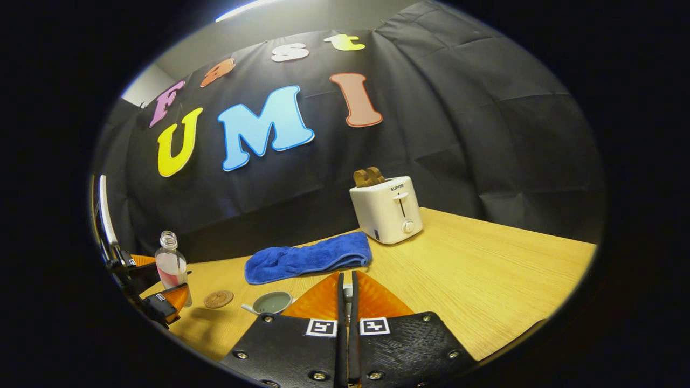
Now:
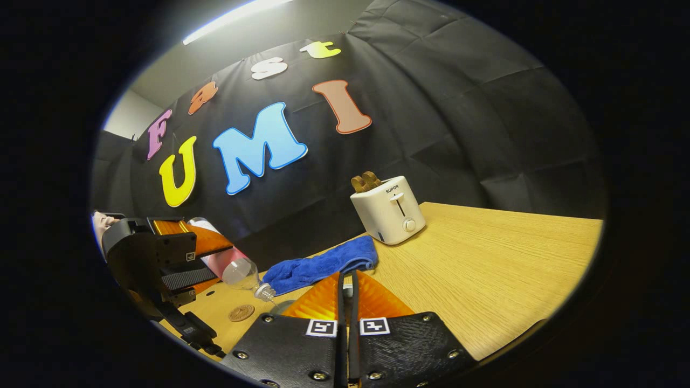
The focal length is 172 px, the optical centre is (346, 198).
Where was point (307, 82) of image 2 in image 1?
[326, 71]
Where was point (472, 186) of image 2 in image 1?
[470, 198]
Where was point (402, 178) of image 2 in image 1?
[408, 178]
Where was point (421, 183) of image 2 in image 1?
[421, 188]
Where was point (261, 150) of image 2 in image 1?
[266, 130]
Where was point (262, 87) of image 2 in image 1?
[280, 69]
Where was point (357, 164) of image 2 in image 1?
[360, 159]
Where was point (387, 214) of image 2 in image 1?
[387, 212]
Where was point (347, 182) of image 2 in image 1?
[349, 175]
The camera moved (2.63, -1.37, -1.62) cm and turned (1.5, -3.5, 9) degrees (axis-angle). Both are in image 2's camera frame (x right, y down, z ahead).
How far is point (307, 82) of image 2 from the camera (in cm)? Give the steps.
Match in image 1: (326, 71)
Lens distortion: too large to triangulate
Depth by eye ≈ 65.7 cm
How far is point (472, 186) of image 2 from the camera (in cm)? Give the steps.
Match in image 1: (470, 198)
Lens distortion: too large to triangulate
Depth by eye ≈ 53.8 cm
